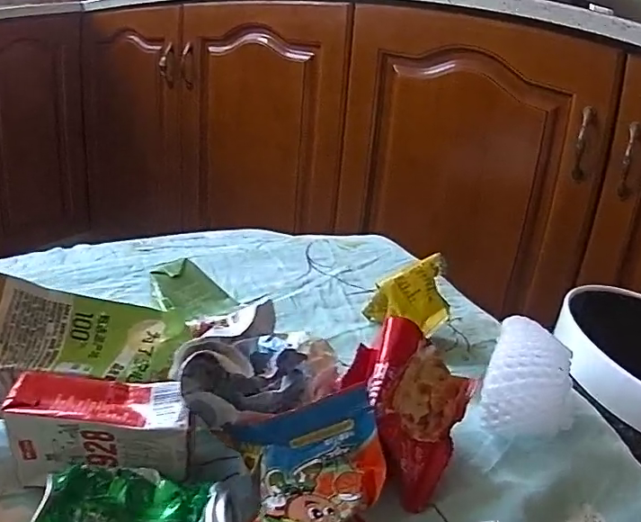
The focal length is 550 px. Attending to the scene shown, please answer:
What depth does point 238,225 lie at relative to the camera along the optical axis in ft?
4.041

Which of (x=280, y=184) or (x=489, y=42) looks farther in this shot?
(x=280, y=184)

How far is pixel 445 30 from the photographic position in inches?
32.03

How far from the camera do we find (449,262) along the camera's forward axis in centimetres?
92.5

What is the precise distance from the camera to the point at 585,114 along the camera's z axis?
708 millimetres

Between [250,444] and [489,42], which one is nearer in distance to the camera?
[250,444]

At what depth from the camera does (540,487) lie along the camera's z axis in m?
0.246

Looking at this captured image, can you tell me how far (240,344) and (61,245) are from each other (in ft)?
5.040

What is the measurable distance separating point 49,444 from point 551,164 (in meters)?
0.759

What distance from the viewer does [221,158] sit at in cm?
120.7

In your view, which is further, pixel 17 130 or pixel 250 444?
pixel 17 130

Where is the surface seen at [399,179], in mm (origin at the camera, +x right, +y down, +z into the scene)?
(136, -142, 946)

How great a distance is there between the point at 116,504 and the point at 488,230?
0.777 metres

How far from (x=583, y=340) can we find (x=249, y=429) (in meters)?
0.251

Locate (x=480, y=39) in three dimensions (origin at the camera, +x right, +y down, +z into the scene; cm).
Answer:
(24.8, -34.6, 78.2)

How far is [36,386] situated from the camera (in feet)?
0.725

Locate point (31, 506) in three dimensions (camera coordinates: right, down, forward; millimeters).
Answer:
(-131, 107, 209)

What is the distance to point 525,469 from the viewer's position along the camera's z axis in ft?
0.868

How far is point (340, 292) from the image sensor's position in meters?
0.440

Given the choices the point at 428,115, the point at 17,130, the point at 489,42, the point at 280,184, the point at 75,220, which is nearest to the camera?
the point at 489,42

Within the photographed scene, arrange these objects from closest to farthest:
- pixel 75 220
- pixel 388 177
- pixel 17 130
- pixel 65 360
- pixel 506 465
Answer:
pixel 65 360, pixel 506 465, pixel 388 177, pixel 17 130, pixel 75 220

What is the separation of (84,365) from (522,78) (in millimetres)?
738

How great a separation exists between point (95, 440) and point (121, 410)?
0.058 feet
